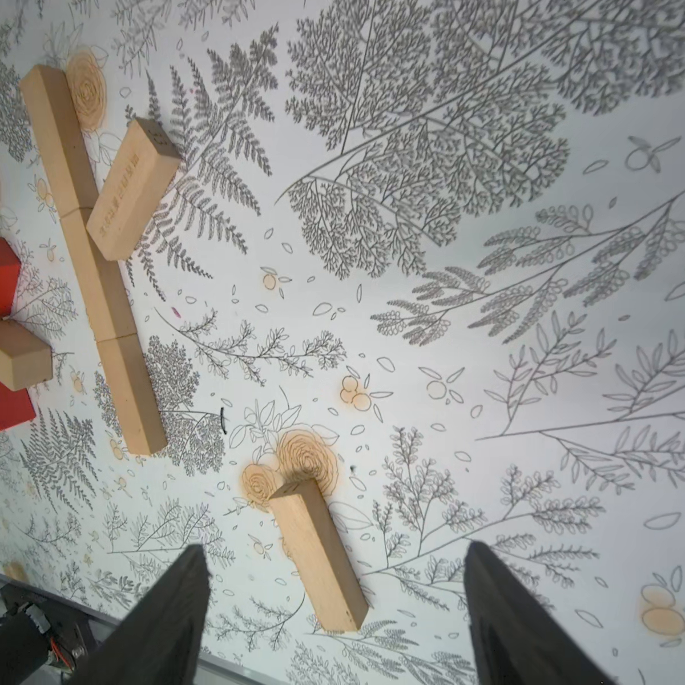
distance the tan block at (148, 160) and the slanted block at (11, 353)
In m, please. 0.205
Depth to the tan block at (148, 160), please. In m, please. 0.195
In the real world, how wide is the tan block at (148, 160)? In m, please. 0.031
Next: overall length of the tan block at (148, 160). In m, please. 0.077
